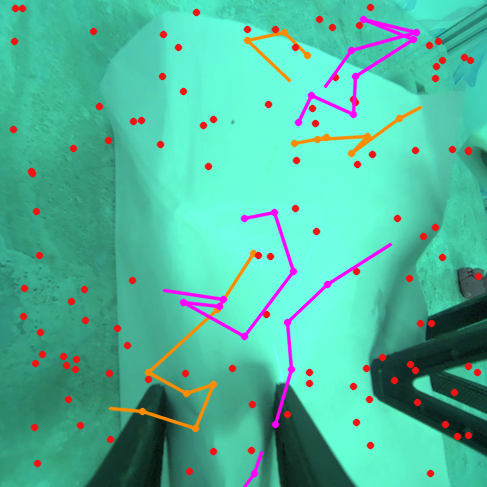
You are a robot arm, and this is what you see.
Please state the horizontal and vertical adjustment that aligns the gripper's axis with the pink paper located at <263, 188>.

right by 0.6 inches, up by 2.2 inches

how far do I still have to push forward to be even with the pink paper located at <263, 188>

about 1.2 inches

